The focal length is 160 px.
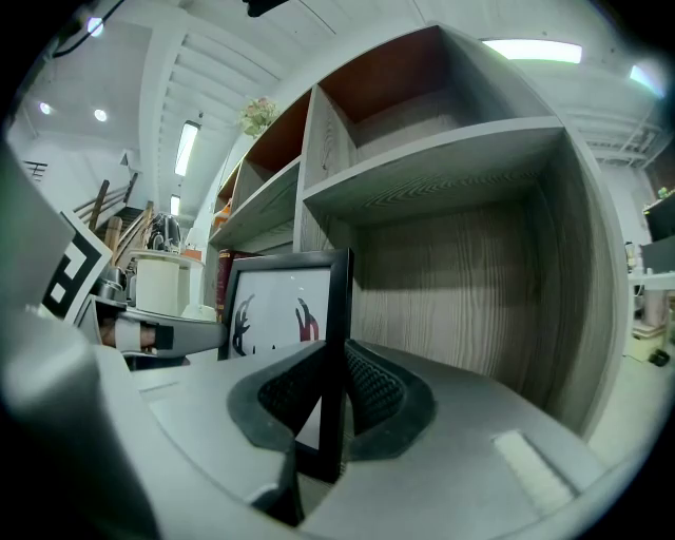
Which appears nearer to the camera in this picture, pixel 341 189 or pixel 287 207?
pixel 341 189

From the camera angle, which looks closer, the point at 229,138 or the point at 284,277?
the point at 284,277

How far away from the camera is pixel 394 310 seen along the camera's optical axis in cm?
21.9

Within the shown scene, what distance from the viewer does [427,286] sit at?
0.641ft

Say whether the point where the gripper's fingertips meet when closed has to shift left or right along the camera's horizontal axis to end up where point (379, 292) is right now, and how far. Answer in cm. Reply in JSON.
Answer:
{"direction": "right", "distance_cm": 7.1}

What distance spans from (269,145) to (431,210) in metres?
0.434

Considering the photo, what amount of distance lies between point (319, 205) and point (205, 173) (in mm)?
3447

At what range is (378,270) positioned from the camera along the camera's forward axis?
0.795ft

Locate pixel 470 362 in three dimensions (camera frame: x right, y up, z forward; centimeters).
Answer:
(16.6, -12.2, 14.6)

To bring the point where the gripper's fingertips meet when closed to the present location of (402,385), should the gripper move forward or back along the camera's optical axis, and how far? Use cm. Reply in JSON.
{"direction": "back", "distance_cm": 5.0}

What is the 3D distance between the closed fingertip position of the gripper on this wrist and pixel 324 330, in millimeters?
14

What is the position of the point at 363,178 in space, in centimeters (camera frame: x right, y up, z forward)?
(2.3, 7.6, 13.0)

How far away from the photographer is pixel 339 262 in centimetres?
12.6

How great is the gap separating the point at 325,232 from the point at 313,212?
0.028 meters

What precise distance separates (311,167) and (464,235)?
0.699 feet

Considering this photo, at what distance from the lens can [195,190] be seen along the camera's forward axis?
248.0 cm

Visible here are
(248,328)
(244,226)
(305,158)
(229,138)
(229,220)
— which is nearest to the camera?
(248,328)

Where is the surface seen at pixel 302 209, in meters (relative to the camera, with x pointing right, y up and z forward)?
(-0.038, 0.060, 0.166)

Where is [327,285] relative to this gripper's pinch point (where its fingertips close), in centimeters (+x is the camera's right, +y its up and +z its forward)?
(-0.1, 3.7, 2.0)

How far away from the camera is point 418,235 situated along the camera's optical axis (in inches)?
8.22

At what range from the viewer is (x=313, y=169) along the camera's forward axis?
18.5cm

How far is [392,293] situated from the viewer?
22.4cm

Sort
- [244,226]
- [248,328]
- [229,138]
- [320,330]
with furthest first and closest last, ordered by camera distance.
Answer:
1. [229,138]
2. [244,226]
3. [248,328]
4. [320,330]

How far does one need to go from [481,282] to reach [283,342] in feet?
0.747

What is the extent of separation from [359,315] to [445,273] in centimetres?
13.9

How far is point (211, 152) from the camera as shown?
1.743 metres

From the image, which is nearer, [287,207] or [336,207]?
[336,207]
